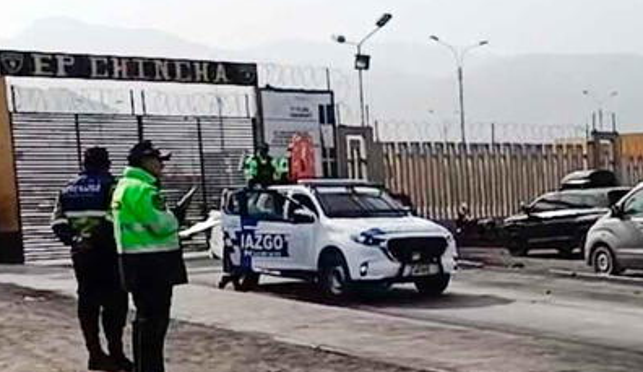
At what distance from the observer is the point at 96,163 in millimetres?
9851

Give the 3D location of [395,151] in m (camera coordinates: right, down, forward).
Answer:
(1.77, -0.82, 27.01)

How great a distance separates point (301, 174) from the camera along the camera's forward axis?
25831 millimetres

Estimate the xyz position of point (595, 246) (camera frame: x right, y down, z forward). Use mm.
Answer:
(4571, 1002, 18680)

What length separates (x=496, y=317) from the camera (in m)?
13.6

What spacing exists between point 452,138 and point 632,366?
61.3 feet

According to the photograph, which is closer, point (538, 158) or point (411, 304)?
point (411, 304)

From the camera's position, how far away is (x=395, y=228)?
609 inches

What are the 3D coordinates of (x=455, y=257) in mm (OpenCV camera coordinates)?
(1916, 1022, 16079)

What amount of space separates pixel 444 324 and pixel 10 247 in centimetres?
1297

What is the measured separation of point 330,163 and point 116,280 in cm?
1737

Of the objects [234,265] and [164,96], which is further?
[164,96]

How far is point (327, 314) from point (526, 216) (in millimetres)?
9736

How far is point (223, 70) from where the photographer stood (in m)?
26.2

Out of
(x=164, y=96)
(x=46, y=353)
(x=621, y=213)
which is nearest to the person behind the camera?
(x=46, y=353)

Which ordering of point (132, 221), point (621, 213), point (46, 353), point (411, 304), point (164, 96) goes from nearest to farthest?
point (132, 221)
point (46, 353)
point (411, 304)
point (621, 213)
point (164, 96)

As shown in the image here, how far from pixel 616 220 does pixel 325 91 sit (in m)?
10.6

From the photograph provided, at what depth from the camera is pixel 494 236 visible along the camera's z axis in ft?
86.4

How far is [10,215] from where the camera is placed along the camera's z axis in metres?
23.4

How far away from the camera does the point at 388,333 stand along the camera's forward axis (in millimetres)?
12167

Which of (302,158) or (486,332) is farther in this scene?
(302,158)

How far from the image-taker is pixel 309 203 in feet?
53.0

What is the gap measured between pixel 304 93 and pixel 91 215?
17.7m
